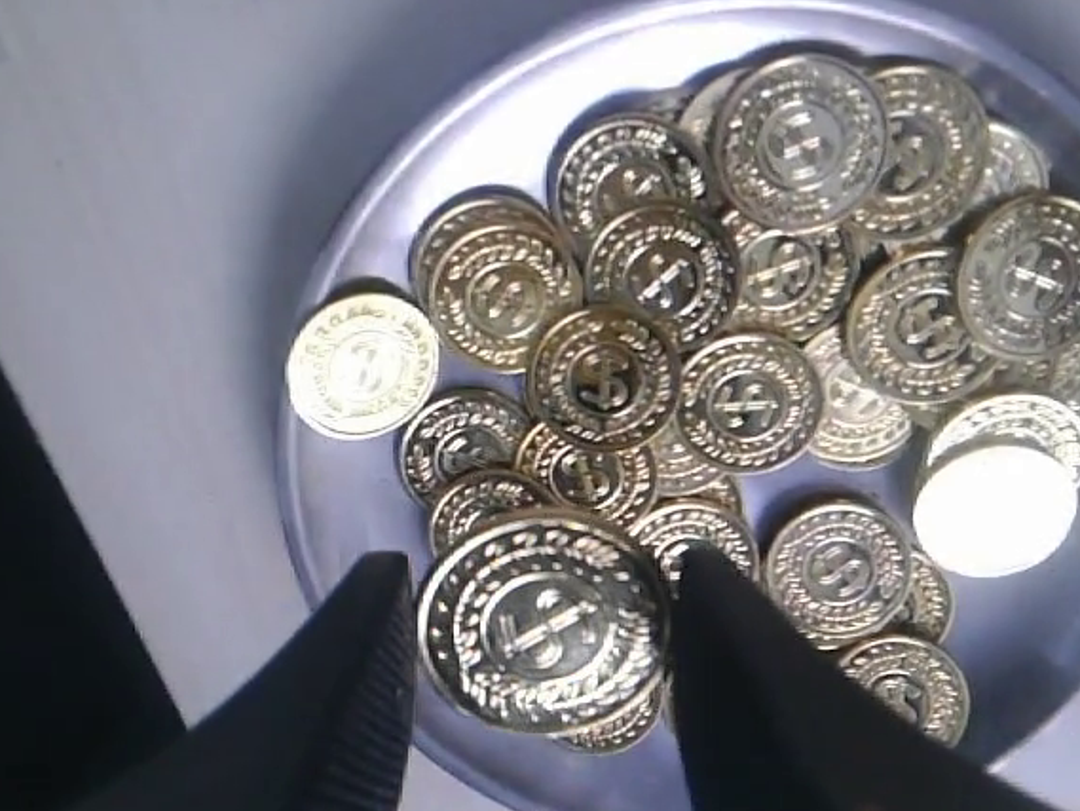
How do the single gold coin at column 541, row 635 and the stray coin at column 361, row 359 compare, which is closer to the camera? the single gold coin
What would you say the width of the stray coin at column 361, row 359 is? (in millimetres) 32 millimetres
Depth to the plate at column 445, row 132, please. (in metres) 0.186 metres
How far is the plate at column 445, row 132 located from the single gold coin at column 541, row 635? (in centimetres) 10.8 centimetres
